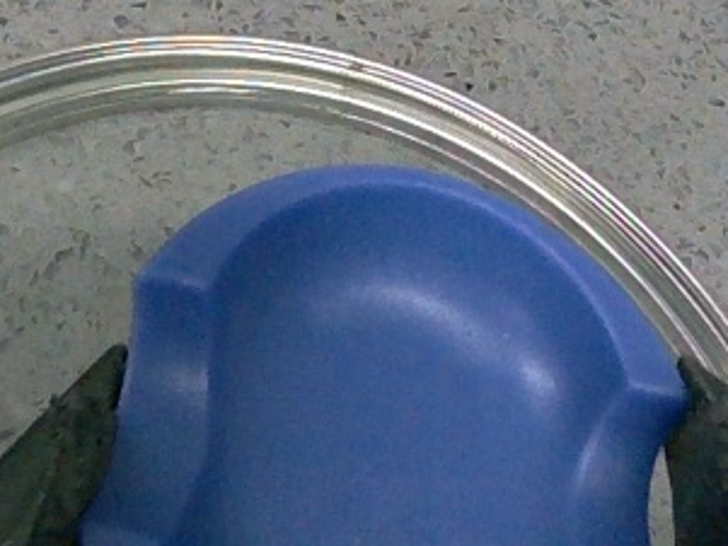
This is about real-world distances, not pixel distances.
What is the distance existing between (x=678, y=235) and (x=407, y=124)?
0.056 metres

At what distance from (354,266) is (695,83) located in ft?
0.447

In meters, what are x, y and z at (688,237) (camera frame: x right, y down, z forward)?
(0.060, -0.007, 0.184)

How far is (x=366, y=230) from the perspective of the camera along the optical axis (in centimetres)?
9.6

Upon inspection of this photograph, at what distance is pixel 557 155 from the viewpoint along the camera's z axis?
0.582 feet

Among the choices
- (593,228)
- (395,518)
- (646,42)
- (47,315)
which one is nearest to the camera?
(395,518)

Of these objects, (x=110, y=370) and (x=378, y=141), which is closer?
(x=110, y=370)

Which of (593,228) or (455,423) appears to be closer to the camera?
(455,423)

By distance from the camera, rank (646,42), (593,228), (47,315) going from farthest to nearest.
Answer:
(646,42) → (593,228) → (47,315)

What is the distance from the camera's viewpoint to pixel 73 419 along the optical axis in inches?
3.26

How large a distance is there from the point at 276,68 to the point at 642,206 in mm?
73

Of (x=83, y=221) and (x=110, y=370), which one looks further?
(x=83, y=221)

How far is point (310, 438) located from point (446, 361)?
16 millimetres

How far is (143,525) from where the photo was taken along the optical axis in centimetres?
7.7

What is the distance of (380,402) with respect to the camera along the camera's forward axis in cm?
9.3

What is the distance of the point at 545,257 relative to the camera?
0.096 m

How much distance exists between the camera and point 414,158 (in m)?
0.170

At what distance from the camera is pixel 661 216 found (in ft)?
0.606

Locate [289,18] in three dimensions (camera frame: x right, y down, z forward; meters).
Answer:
(-0.014, -0.048, 0.179)

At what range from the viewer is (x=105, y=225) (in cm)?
14.7

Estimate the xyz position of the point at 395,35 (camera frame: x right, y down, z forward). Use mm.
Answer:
(6, -46, 185)

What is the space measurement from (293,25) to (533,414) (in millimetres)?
107

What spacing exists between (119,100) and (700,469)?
0.354 feet
